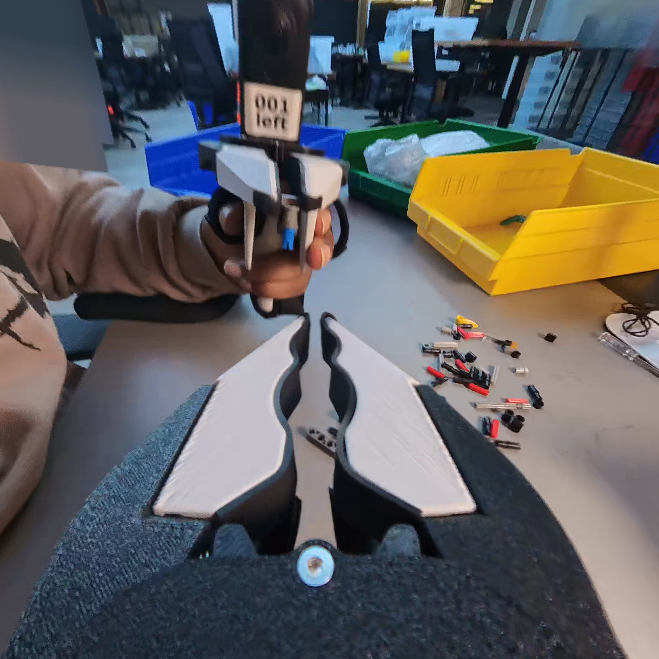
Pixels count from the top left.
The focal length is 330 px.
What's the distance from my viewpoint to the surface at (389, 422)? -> 8.2 cm
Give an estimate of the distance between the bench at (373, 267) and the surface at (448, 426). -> 38.2 cm
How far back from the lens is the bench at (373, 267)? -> 44.7 cm
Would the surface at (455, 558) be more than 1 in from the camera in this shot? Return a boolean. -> true
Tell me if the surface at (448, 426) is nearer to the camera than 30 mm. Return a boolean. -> false
